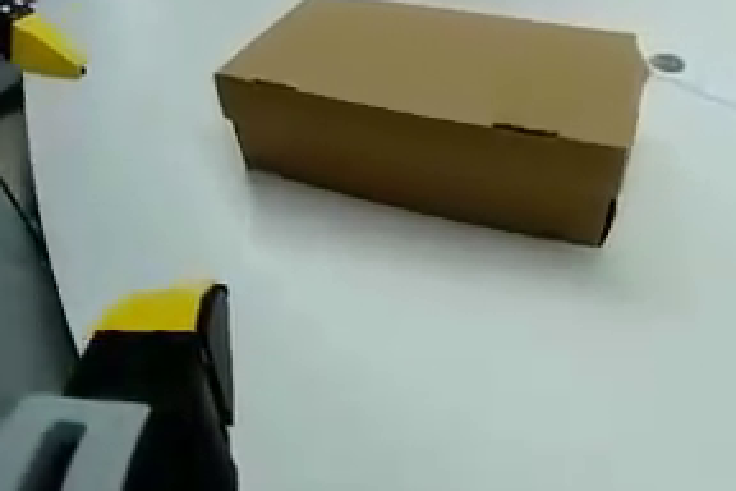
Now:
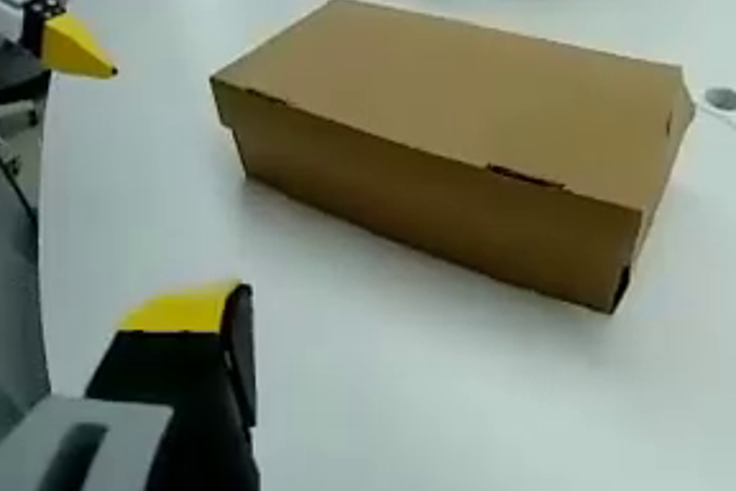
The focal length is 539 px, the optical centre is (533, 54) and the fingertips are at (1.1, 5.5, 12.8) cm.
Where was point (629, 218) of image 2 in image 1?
[617, 157]
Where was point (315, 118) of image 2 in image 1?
[325, 100]
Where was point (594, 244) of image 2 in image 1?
[583, 184]
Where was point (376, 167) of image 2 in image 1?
[378, 140]
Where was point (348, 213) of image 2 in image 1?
[347, 186]
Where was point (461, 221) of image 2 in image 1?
[457, 179]
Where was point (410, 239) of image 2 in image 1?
[407, 202]
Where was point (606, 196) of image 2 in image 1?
[597, 140]
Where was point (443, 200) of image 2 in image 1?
[440, 163]
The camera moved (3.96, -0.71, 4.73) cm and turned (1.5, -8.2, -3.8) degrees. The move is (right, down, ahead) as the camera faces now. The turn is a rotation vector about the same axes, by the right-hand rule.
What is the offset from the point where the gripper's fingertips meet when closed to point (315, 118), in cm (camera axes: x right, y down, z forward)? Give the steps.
Match in image 1: (325, 100)
Lens distortion: small
Corrected for the turn = (325, 100) rotated by (-1.5, 8.2, 3.8) degrees = (406, 101)
Shift in x = 406 - 315 = 91 px
Pixels from centre = 406 - 533 = -127 px
Depth = (focal length × move right - pixels from centre × move ahead) / shift = (539 × 3.96 - (-127) × 4.73) / 91 = (2134.44 - (-600.71)) / 91 = 2735.15 / 91 = 30.1 cm
Right of the camera ≈ -12.9 cm
Down from the camera ≈ 3.8 cm
From the fingertips = (right, down, depth) - fingertips = (-12.9, 3.8, 30.1) - (1.1, 5.5, 12.8) = (-14.0, -1.7, 17.3) cm
Would closing now pinch that exact spot? no
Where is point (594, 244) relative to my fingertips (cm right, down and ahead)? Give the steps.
Match in image 1: (583, 184)
Lens distortion: small
Corrected for the turn = (583, 184) rotated by (-1.5, 8.2, 3.8) degrees = (653, 208)
Shift in x = 653 - 594 = 59 px
Pixels from centre = 653 - 533 = 120 px
Depth = (focal length × move right - pixels from centre × move ahead) / shift = (539 × 3.96 - 120 × 4.73) / 59 = (2134.44 - 567.6) / 59 = 1566.84 / 59 = 26.6 cm
Right of the camera ≈ 3.1 cm
Down from the camera ≈ 9.9 cm
From the fingertips = (right, down, depth) - fingertips = (3.1, 9.9, 26.6) - (1.1, 5.5, 12.8) = (2.0, 4.4, 13.8) cm
Would closing now pinch that exact spot? no
